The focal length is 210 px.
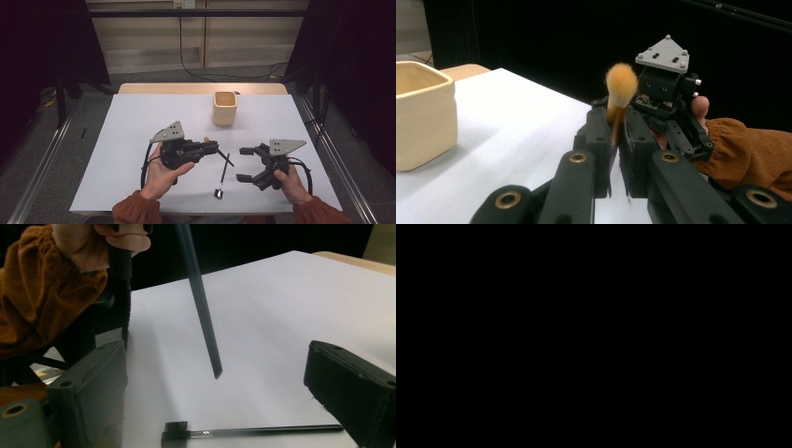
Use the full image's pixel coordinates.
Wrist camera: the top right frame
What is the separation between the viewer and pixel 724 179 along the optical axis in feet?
0.959

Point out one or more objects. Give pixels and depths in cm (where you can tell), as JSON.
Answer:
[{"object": "makeup brush", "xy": [621, 84]}, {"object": "beige square cup", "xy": [417, 115], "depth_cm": 23.1}]

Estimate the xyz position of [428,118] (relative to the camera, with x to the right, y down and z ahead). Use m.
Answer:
(-0.197, 0.007, 0.244)

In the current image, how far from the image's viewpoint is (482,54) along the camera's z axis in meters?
1.205

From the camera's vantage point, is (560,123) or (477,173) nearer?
(477,173)

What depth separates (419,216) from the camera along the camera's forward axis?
22.1 centimetres

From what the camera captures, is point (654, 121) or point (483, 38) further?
point (483, 38)

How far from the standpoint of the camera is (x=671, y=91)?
0.705ft

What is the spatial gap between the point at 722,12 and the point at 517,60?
946 millimetres

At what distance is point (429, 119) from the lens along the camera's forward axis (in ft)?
0.809

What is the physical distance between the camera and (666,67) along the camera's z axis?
0.674 feet

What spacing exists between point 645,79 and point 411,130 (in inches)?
10.57

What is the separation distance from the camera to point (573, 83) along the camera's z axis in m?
1.040

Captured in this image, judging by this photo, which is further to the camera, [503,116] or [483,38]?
[483,38]

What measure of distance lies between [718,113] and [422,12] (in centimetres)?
182.3

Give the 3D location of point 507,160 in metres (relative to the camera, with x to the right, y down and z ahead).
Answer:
(-0.134, 0.074, 0.319)

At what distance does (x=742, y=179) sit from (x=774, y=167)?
4.3cm

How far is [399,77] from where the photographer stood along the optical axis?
26.9cm
